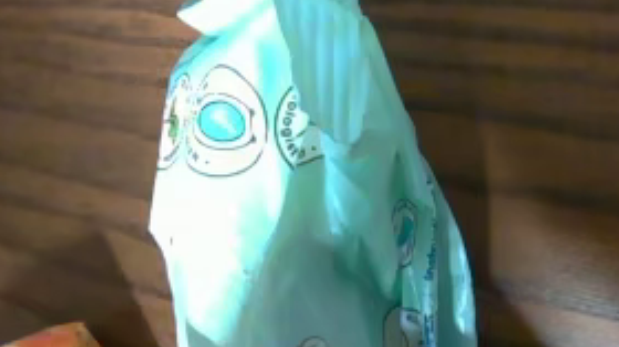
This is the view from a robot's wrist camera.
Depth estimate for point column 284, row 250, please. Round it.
about 0.09 m
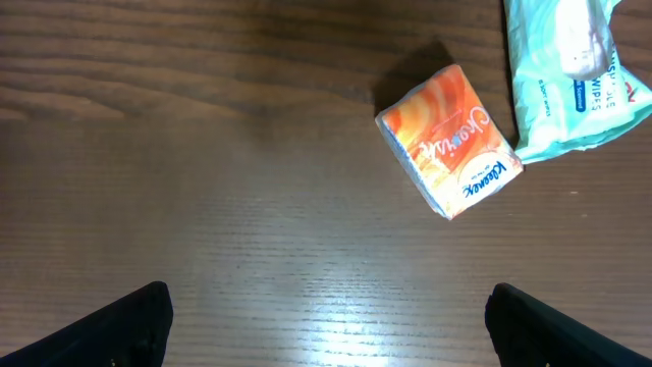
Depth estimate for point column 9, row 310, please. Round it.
about 0.22 m
